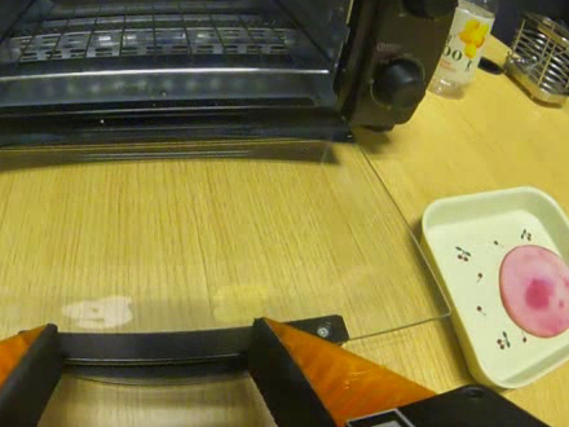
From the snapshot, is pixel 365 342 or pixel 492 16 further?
pixel 492 16

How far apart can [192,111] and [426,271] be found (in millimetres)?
176

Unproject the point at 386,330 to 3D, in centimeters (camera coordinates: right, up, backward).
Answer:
(5.5, -6.8, -20.2)

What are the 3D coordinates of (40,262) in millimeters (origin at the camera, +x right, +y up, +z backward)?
(-122, -32, -184)

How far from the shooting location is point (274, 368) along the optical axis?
0.433 ft

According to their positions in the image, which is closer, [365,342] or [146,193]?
[365,342]

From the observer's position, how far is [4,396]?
0.275 feet

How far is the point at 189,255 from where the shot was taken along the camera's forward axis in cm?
20.8

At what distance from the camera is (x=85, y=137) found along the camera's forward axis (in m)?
0.22

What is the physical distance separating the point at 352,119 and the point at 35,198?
0.686 ft

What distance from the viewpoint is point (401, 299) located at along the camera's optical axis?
0.22 metres

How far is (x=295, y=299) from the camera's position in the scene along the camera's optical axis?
0.20m

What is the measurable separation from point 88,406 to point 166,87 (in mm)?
211

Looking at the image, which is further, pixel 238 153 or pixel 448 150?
pixel 448 150

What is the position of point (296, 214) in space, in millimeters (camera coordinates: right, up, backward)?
(7, -1, -242)

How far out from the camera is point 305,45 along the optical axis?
0.908 ft

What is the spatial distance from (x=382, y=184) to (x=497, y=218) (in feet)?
0.31

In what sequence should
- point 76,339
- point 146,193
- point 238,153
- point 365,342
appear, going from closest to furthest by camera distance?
point 76,339
point 365,342
point 146,193
point 238,153

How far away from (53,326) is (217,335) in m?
0.07

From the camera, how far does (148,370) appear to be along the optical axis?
0.16 m

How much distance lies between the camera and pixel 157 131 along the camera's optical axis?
23.7cm

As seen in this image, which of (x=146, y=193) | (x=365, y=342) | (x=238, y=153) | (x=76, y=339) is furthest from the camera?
(x=238, y=153)

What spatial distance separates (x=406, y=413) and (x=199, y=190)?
0.611 feet
